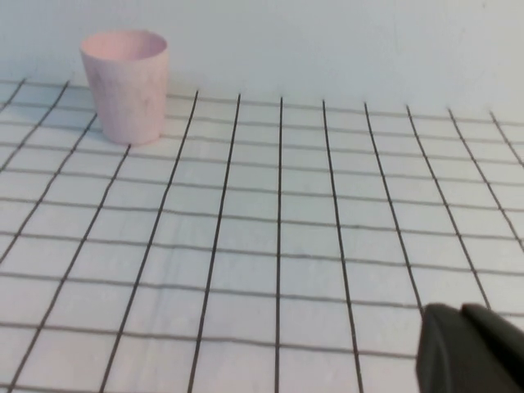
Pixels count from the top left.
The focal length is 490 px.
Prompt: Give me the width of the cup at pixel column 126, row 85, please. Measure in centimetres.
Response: 6.4 centimetres, roughly.

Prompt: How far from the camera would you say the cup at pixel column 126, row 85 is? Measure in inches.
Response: Looks like 16.5 inches.

